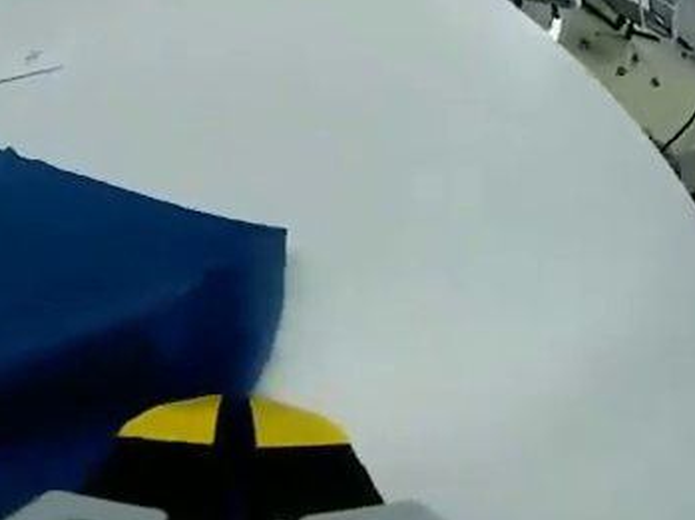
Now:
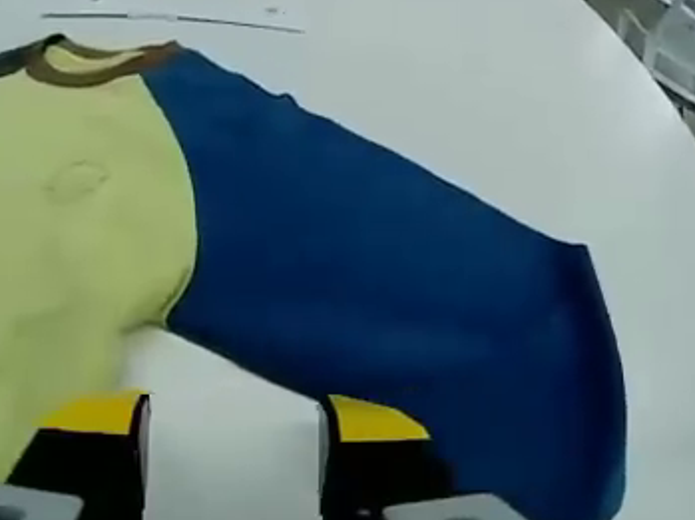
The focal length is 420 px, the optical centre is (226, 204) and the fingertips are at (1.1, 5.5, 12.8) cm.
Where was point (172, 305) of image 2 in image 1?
out of view
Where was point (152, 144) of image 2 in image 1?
out of view
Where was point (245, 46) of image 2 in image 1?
out of view
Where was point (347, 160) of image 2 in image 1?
[53, 198]
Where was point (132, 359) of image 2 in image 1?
out of view
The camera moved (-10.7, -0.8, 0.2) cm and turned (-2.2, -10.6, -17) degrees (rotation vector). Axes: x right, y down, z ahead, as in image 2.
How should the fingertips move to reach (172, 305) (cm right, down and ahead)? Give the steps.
Same point in image 1: out of view, so can't triangulate
Estimated depth: about 15.3 cm
Right of the camera = (x - centre x) * depth / focal length = (172 - 226) * 15.3 / 420 = -2.0 cm
Down from the camera = (y - centre y) * depth / focal length = (305 - 204) * 15.3 / 420 = 3.7 cm
Offset = (right, down, depth) - fingertips = (-2.0, 3.7, 15.3) - (1.1, 5.5, 12.8) = (-3.1, -1.8, 2.5) cm
Would the fingertips close on that exact spot? no
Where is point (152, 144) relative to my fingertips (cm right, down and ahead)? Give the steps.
Same point in image 1: out of view, so can't triangulate
Estimated depth: about 22.2 cm
Right of the camera = (x - centre x) * depth / focal length = (152 - 226) * 22.2 / 420 = -3.9 cm
Down from the camera = (y - centre y) * depth / focal length = (144 - 204) * 22.2 / 420 = -3.2 cm
Offset = (right, down, depth) - fingertips = (-3.9, -3.2, 22.2) - (1.1, 5.5, 12.8) = (-5.0, -8.7, 9.4) cm
Would the fingertips close on that exact spot? no
